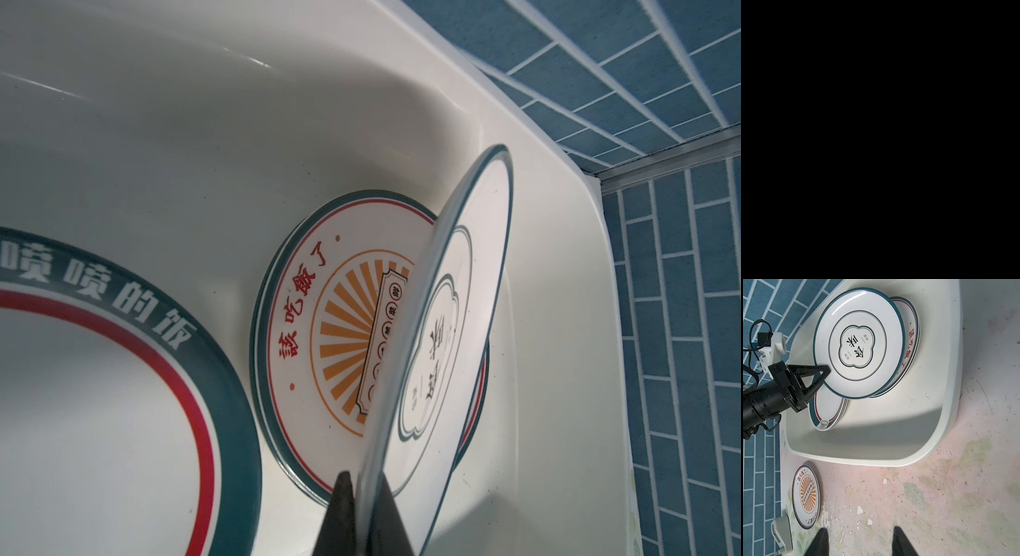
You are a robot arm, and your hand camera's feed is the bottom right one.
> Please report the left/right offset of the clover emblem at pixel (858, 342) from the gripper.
Right 9 millimetres.
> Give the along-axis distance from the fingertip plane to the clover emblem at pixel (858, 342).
320 millimetres.
